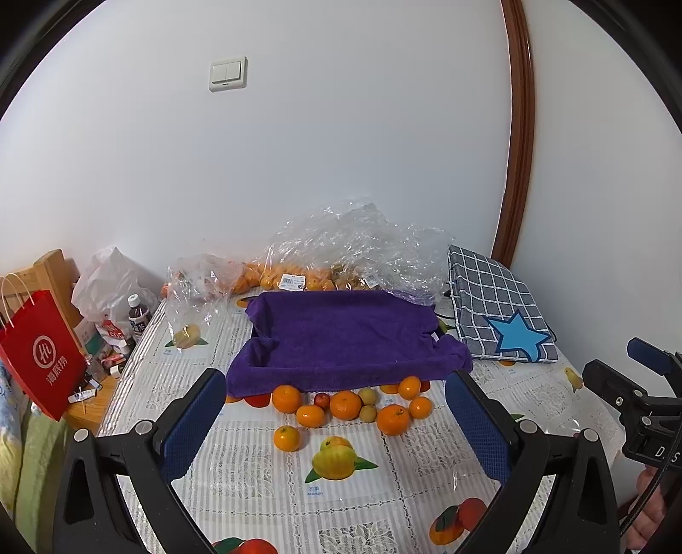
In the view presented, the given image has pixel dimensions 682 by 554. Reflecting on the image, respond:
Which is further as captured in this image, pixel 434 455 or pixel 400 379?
pixel 400 379

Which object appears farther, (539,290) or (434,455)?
(539,290)

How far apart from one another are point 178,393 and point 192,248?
42.5 centimetres

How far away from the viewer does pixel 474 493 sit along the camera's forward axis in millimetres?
220

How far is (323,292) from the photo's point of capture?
0.53 metres

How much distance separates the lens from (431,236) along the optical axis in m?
0.52

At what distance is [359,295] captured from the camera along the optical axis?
0.54m

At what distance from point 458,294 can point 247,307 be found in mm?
454

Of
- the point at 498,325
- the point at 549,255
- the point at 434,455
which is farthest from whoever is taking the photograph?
the point at 549,255

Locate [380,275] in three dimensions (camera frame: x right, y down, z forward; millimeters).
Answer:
(94, -44, 567)

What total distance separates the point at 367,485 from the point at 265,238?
0.58 meters

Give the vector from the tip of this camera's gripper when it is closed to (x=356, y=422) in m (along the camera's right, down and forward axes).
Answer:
(0.026, 0.136, 0.194)

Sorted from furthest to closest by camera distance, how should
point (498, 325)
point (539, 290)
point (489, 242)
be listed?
1. point (489, 242)
2. point (539, 290)
3. point (498, 325)

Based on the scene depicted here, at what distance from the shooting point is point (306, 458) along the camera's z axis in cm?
27.2

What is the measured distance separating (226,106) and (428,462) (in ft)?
2.52

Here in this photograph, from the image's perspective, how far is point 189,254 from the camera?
623mm

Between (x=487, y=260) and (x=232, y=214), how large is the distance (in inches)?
26.33

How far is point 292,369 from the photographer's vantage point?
0.35 metres

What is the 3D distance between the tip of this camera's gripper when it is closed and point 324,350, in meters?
0.31

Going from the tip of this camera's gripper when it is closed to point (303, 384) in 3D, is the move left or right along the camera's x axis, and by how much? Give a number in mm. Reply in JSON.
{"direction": "left", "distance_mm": 48}

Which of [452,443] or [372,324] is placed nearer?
[452,443]

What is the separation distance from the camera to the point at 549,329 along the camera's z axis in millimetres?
547

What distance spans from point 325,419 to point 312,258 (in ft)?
1.26

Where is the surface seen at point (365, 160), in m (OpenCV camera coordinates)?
(0.068, -0.329, 0.576)

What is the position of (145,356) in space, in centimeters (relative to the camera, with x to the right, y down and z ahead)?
(-35.6, 11.2, 38.1)

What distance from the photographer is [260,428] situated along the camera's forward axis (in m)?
0.30

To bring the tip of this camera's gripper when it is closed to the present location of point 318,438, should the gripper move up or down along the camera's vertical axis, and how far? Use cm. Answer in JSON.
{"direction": "down", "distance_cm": 14.8}
